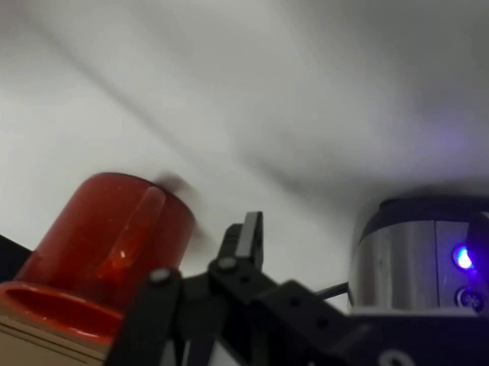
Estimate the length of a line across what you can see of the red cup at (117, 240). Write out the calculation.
Real size ~ 11.7 cm
Opposite edges: (47, 325), (161, 187)
Apparent size = sqrt((161 - 47)**2 + (325 - 187)**2) = 179 px
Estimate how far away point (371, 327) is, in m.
0.08
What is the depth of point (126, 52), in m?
0.16
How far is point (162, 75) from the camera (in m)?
0.17
